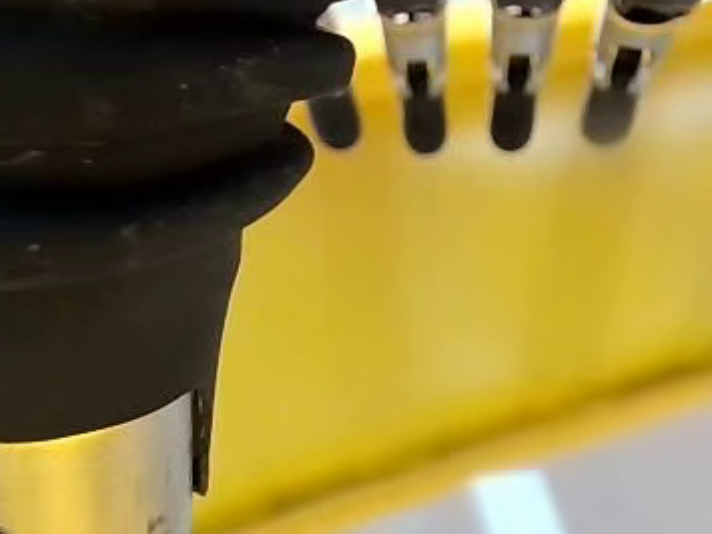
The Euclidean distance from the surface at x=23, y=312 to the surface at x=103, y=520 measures 1.5 in.
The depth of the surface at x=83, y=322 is 2.7 in.
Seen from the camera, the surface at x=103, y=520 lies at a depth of 3.6 in.
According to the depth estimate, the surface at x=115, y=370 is 3.0 in from the camera.
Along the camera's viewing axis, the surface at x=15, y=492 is 3.3 in out.
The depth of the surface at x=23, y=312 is 2.6 in.
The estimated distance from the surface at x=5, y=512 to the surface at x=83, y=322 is 1.3 in.
